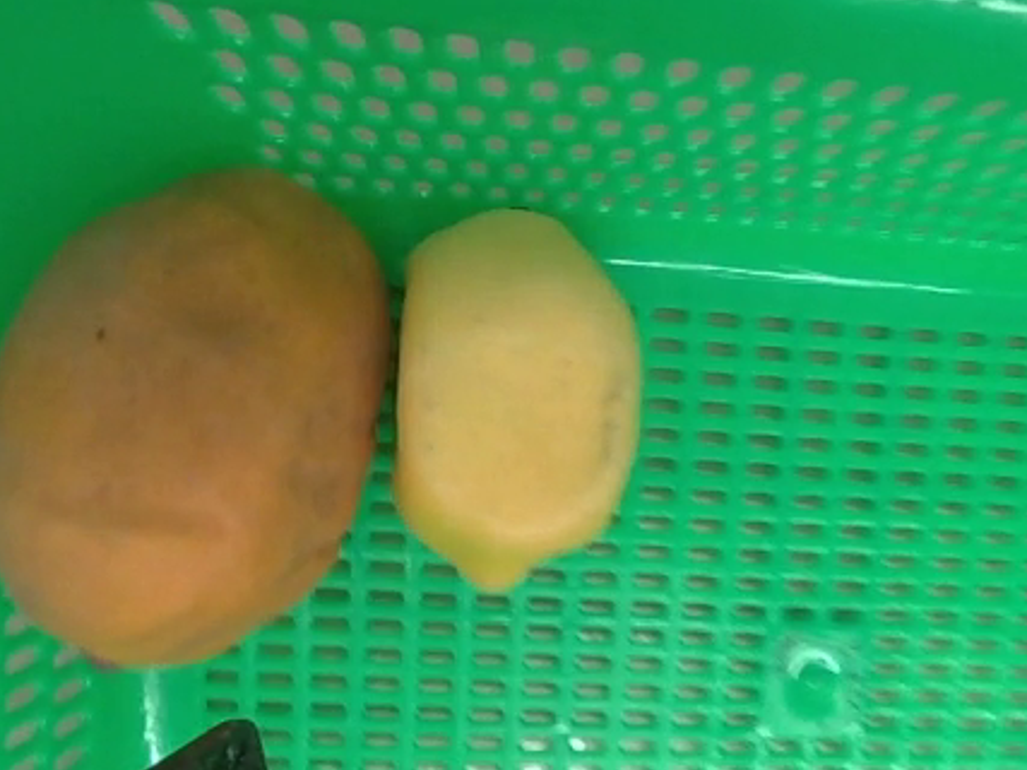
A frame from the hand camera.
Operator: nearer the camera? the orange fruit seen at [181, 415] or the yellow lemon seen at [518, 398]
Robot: Looks like the orange fruit.
